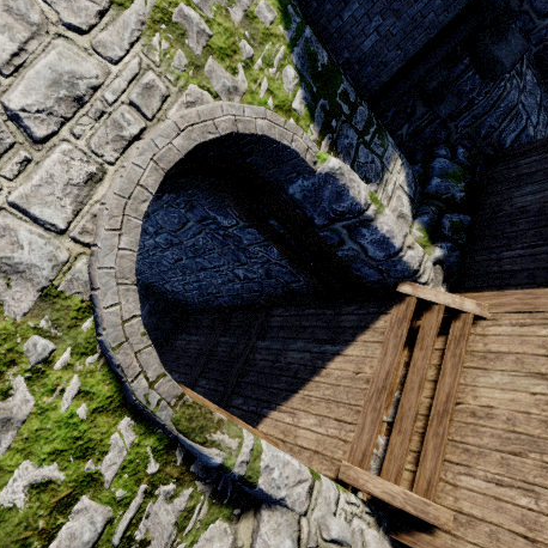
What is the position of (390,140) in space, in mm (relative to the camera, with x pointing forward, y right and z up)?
(5961, 1700, 1982)

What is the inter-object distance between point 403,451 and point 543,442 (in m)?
1.29

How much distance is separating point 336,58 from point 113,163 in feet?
12.4

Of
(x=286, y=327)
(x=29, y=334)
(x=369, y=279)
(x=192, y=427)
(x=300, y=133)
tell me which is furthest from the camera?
(x=286, y=327)

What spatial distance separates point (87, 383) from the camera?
2.65 m

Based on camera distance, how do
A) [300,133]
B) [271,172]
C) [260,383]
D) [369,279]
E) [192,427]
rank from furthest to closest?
[260,383] > [369,279] > [271,172] > [300,133] > [192,427]

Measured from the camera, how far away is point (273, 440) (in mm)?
5200

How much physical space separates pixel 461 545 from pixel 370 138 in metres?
4.76

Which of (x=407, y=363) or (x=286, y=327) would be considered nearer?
(x=407, y=363)

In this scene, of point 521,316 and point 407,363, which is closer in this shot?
point 521,316

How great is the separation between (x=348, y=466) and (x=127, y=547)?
2.48 m

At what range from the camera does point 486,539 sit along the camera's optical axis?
3.76 metres

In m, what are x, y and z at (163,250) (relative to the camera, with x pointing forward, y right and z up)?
(8.49, -2.54, 0.52)

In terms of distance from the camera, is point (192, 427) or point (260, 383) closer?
point (192, 427)

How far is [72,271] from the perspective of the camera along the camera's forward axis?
105 inches

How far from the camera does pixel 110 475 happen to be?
2690 mm

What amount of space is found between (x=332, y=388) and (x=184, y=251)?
173 inches

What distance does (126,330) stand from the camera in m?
2.76

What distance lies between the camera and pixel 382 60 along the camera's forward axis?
5505 mm

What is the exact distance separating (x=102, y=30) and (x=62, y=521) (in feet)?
12.1

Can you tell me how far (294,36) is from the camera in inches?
181

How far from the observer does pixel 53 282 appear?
8.43 ft

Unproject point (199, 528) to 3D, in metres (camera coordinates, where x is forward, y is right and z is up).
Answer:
(3.12, -0.64, -2.14)
